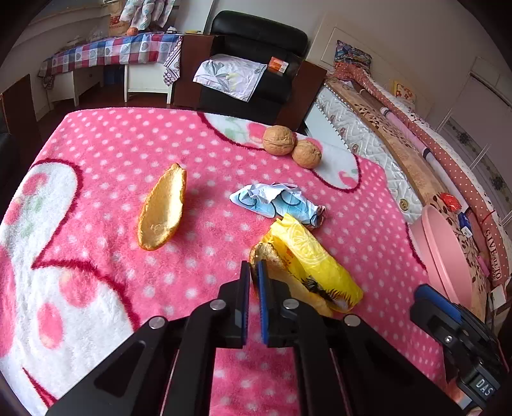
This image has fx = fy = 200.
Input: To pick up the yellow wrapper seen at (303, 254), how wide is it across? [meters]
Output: 0.029 meters
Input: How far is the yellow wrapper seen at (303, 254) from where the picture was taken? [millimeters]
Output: 136 millimeters
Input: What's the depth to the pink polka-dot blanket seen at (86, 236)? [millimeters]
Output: 106 millimeters
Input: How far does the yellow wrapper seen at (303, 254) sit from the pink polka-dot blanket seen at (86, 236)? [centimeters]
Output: 16.2 centimeters
